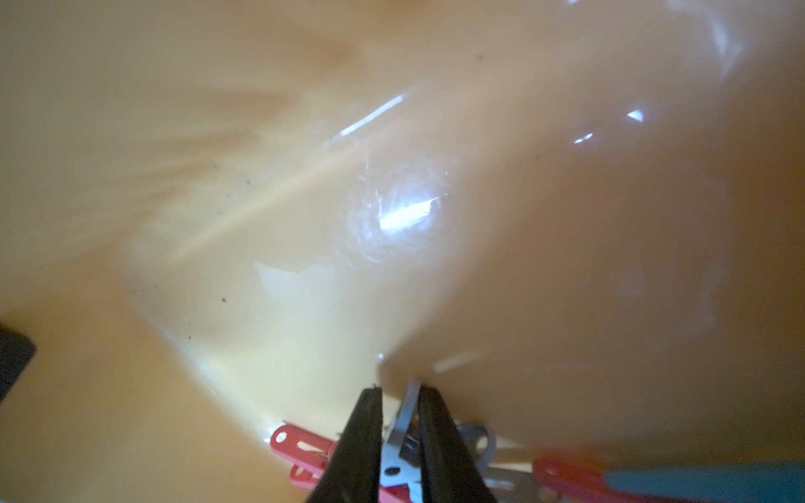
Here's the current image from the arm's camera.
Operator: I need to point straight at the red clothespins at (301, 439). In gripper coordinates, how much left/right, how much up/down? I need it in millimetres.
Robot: left 46 millimetres and down 44 millimetres
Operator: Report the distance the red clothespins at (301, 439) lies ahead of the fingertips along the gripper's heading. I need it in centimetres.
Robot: 1.6 centimetres
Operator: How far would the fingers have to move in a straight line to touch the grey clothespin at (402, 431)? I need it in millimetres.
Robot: 7 millimetres
